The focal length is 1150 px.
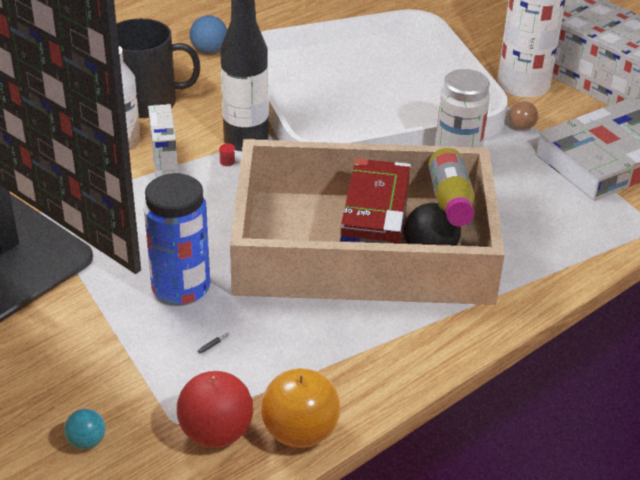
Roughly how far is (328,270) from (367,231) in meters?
0.061

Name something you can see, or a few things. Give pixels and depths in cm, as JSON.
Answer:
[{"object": "ball", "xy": [523, 115], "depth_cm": 154.5}]

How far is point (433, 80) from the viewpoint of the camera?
65.28 inches

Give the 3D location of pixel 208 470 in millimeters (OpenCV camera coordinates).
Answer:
(-108, 223, 1118)

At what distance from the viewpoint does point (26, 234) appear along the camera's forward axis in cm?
136.5

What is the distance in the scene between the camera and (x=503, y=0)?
72.92 inches

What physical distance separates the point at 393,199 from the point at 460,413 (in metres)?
1.190

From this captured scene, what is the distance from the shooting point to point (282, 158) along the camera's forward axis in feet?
4.637

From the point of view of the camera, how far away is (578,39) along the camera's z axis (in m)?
1.612

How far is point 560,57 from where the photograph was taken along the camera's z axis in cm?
165.1

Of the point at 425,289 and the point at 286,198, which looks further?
the point at 286,198

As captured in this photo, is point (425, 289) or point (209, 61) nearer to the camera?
point (425, 289)

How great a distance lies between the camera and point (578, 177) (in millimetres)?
1471

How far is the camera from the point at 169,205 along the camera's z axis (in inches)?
47.37

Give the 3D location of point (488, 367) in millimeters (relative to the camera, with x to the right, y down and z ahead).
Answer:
(181, 137, 1237)

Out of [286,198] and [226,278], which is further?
[286,198]

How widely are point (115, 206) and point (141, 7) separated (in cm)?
79.8

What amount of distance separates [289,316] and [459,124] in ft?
1.127
